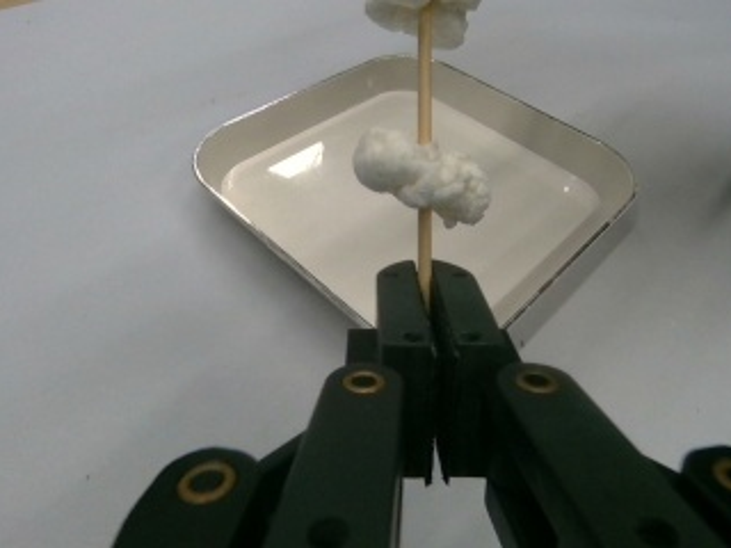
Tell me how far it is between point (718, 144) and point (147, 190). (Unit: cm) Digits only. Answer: 29.2
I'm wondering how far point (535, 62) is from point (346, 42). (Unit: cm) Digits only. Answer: 12.2
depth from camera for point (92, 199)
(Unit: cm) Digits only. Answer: 21.3
